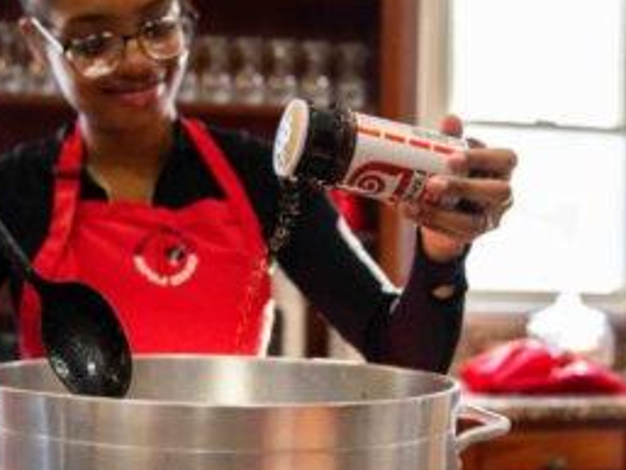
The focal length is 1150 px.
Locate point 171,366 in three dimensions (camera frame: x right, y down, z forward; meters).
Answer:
(-0.11, 0.10, 0.89)

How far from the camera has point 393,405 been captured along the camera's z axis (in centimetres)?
61

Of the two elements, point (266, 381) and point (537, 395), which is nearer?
point (266, 381)

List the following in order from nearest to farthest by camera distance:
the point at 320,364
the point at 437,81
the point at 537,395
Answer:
the point at 320,364, the point at 537,395, the point at 437,81

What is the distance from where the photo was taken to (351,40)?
8.95 feet

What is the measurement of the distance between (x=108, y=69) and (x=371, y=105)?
1464mm

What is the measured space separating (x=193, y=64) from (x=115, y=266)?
4.20ft

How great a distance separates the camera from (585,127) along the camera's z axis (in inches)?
124

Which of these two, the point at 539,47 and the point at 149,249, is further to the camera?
the point at 539,47

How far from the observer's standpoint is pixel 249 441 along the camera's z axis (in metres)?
0.57

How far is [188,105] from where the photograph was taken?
2.43 m

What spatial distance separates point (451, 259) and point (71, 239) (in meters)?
0.43

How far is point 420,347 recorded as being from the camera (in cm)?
113

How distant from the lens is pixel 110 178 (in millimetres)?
1309

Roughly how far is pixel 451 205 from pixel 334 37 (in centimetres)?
185

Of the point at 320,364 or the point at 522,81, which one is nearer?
the point at 320,364

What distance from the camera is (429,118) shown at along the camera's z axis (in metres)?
2.88

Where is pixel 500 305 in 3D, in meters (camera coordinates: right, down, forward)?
(0.47, 0.18, 2.97)

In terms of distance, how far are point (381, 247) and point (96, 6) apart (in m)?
1.42

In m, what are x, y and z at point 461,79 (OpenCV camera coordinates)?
(0.38, -0.40, 3.02)

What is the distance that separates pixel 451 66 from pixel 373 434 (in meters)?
2.43

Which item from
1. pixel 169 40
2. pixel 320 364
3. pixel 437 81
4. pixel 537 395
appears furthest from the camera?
pixel 437 81

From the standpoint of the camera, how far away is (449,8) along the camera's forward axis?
292cm
